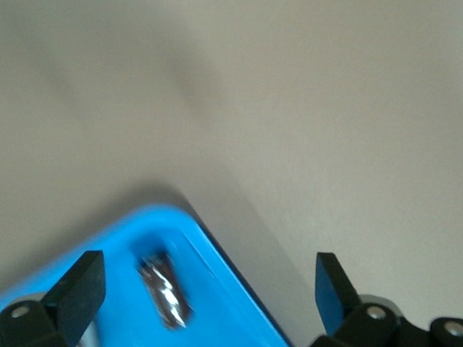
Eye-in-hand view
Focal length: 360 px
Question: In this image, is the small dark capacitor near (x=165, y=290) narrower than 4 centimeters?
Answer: Yes.

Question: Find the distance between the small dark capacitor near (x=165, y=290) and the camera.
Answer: 303 millimeters.

